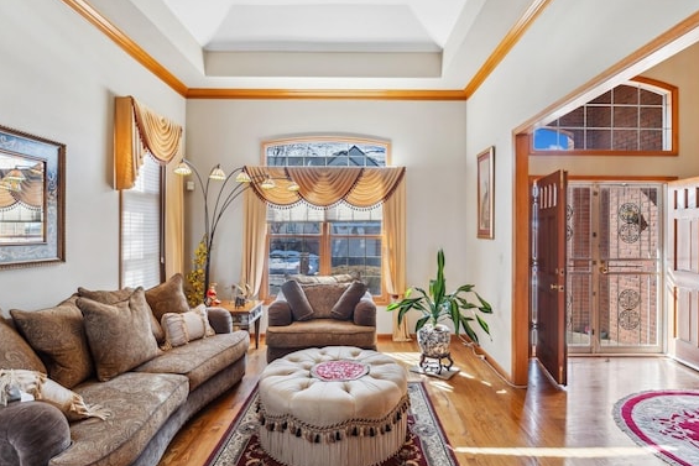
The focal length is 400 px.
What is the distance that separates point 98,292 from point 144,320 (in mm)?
429

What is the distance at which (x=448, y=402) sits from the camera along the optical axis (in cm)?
329

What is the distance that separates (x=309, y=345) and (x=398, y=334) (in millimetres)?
1579

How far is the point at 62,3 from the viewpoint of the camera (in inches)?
117

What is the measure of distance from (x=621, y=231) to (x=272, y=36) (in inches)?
183

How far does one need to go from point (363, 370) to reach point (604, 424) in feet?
6.06

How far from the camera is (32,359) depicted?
222cm

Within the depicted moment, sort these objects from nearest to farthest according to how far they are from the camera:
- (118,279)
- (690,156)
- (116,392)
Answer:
(116,392) < (118,279) < (690,156)

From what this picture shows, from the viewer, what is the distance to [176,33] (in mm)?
3942

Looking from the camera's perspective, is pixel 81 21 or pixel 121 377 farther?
pixel 81 21

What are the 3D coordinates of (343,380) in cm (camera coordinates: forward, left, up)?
(258, 4, -96)

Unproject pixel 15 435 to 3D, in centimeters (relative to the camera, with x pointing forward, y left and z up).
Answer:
(163, 139, -84)

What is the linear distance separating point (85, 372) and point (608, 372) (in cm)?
464

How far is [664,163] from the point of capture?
4.59 metres

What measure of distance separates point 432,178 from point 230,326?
3.12m

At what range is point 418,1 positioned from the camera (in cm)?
401

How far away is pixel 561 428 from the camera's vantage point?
9.36ft

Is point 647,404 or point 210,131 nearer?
point 647,404

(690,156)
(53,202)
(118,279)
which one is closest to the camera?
(53,202)

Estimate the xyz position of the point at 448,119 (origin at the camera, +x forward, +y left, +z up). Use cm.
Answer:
(524, -130, 149)

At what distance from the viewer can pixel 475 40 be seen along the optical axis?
12.5 feet

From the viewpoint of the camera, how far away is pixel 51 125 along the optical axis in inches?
115

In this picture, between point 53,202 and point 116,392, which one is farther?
point 53,202
